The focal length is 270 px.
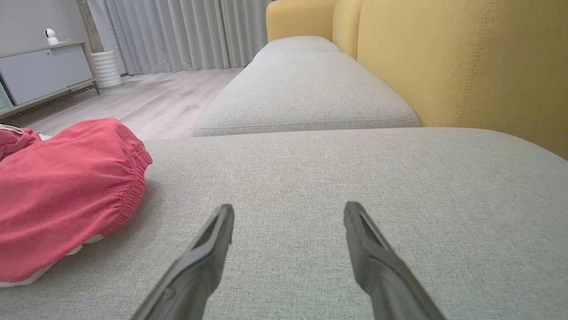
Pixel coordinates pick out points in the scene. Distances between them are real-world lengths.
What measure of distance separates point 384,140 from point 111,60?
3488mm

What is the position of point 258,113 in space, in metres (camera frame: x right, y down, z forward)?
(-0.061, -0.108, 0.654)

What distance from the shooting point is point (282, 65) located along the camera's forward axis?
109.9cm

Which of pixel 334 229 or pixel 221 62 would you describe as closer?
pixel 334 229

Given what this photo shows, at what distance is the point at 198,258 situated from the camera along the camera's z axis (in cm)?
7.6

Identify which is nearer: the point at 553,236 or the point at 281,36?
the point at 553,236

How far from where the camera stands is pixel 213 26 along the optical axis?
355.3cm

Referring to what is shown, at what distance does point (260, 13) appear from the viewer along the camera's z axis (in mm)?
3465

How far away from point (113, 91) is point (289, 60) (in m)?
2.545

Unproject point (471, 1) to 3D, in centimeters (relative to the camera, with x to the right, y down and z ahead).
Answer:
(33.6, -28.3, 50.3)

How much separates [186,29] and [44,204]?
389.5cm

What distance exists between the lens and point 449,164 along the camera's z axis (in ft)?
1.044

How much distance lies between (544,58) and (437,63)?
0.596 ft

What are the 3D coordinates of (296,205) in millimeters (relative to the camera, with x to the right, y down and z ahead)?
(12, 44, 258)

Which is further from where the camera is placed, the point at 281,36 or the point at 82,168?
the point at 281,36

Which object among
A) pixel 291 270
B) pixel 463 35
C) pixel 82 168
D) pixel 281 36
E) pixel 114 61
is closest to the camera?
pixel 291 270

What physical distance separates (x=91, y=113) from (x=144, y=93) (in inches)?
24.03

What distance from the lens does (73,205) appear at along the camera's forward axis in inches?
8.30

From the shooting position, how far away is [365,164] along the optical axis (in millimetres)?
326

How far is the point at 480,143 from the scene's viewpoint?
0.382 meters

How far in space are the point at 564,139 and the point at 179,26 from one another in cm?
391.0

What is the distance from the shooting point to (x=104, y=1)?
341.9cm

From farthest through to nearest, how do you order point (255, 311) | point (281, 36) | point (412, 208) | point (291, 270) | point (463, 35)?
1. point (281, 36)
2. point (463, 35)
3. point (412, 208)
4. point (291, 270)
5. point (255, 311)
